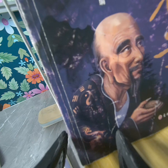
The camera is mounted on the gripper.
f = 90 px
Is the cover located at (117, 65) positioned less than 4 centimeters from the arm's fingertips? Answer yes or no.
=> no
